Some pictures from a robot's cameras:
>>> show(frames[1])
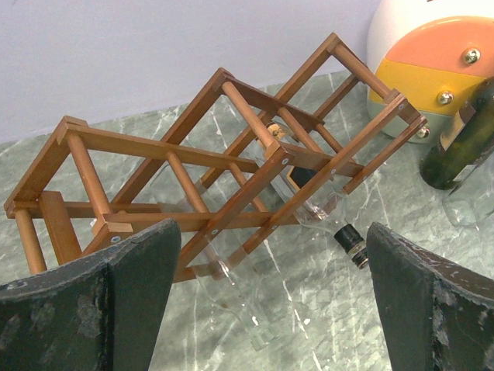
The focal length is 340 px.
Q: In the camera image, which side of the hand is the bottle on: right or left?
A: Right
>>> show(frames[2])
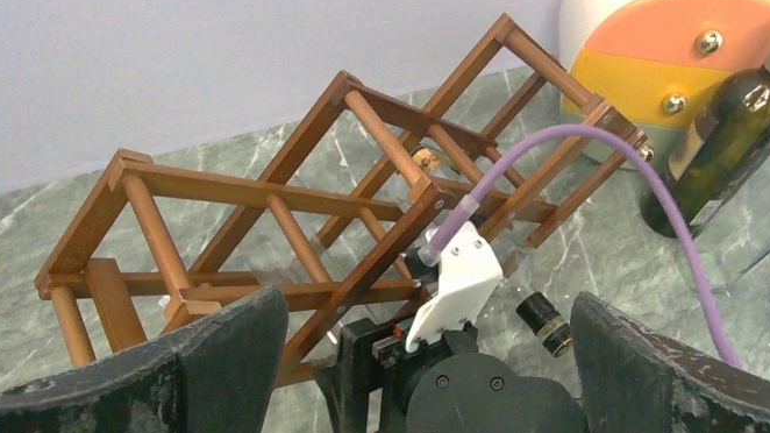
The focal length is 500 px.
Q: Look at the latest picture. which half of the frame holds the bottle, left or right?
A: Right
